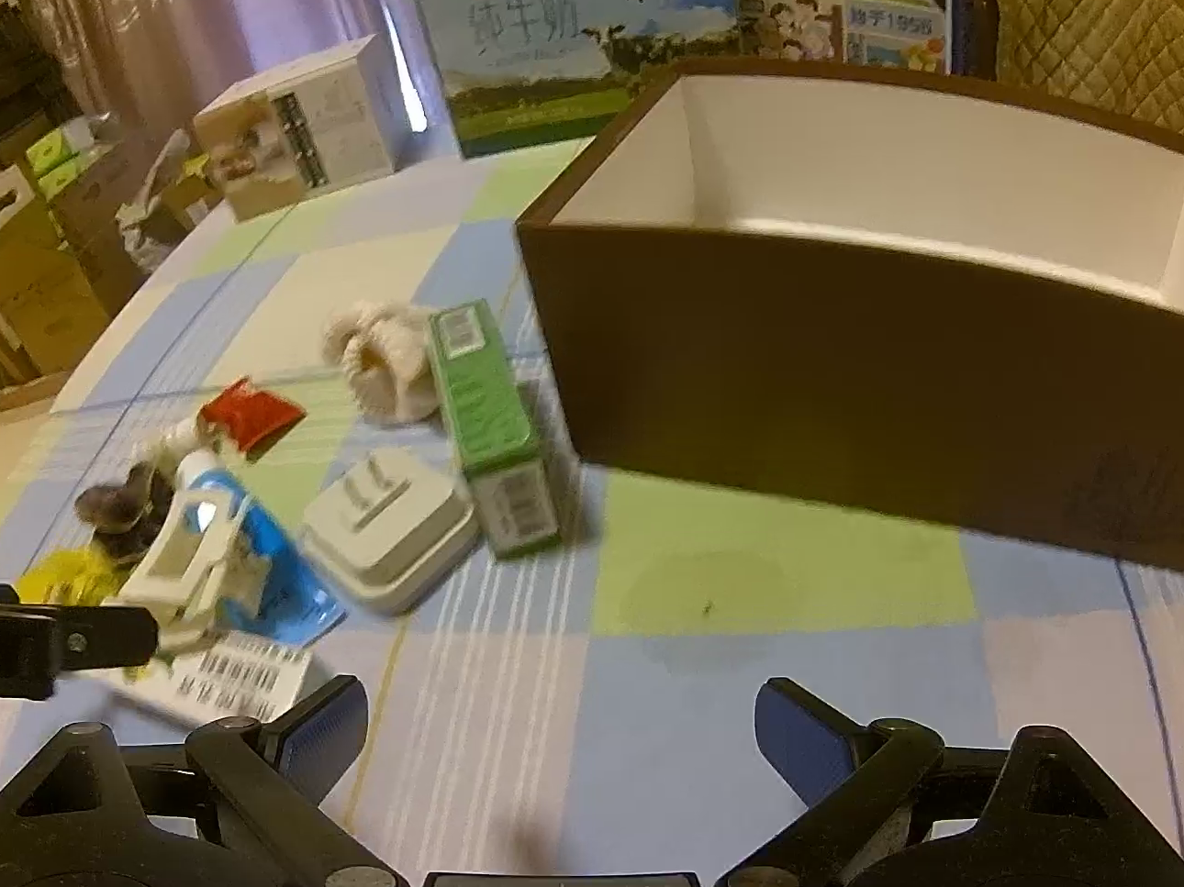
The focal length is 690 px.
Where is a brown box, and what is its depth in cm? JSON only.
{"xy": [988, 307], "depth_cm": 17.3}
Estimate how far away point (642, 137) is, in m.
0.315
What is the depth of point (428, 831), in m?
0.213
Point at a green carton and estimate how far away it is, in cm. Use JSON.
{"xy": [498, 448], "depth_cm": 24.5}
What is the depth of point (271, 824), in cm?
6.6
